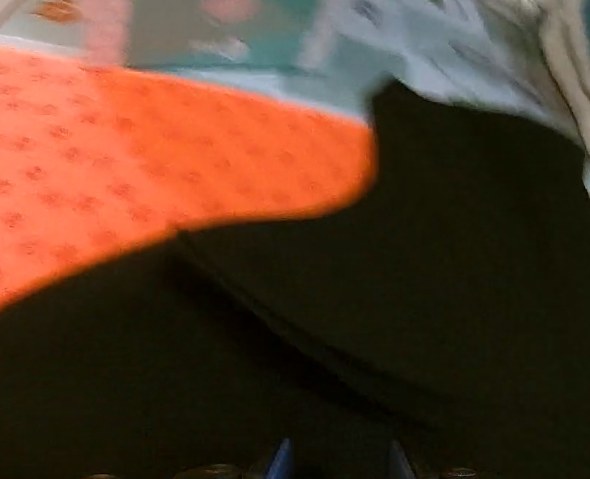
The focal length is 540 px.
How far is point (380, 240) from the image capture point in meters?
0.263

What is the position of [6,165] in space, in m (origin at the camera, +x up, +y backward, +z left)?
(0.040, -0.239, 0.142)

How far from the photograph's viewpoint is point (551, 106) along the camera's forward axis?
1.482 ft

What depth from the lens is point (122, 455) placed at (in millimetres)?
169

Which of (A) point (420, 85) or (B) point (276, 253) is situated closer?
(B) point (276, 253)

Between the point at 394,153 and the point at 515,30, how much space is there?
1.184 feet

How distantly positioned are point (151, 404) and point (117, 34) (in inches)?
8.31

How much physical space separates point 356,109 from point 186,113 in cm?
11.3

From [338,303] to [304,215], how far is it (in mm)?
49

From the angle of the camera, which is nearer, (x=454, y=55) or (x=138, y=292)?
(x=138, y=292)

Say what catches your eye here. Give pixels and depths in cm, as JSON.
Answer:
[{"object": "black garment", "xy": [424, 262], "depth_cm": 26.3}, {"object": "orange patterned mat", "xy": [61, 175], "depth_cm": 24.5}]

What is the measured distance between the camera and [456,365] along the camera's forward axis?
0.230 m

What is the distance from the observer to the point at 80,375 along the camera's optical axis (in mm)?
180

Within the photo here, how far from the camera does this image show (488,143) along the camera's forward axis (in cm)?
33.8

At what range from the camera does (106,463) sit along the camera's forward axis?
16.6cm

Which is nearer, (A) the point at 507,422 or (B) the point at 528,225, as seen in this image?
(A) the point at 507,422

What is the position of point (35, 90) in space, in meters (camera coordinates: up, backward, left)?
(0.088, -0.275, 0.146)

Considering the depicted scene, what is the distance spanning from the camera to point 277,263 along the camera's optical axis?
0.755 ft
